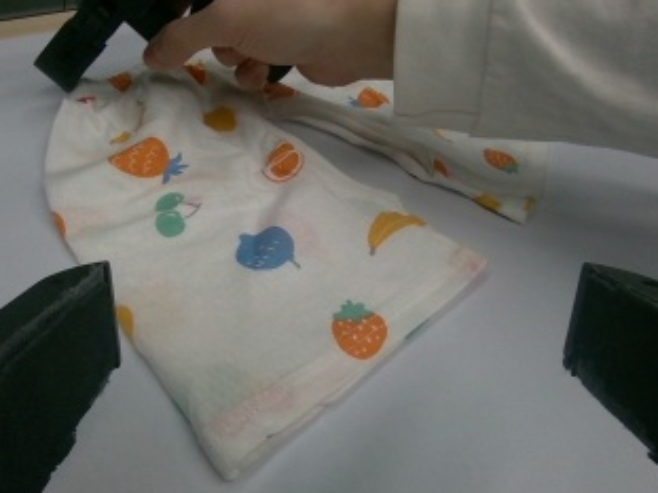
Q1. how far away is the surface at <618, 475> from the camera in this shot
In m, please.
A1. 0.171 m

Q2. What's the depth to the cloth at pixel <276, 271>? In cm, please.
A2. 20.9 cm

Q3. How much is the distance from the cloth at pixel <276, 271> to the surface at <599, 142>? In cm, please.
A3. 16.9 cm

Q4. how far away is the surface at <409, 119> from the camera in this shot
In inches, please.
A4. 10.0 in

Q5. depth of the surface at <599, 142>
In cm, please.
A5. 23.1 cm

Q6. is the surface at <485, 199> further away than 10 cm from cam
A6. Yes

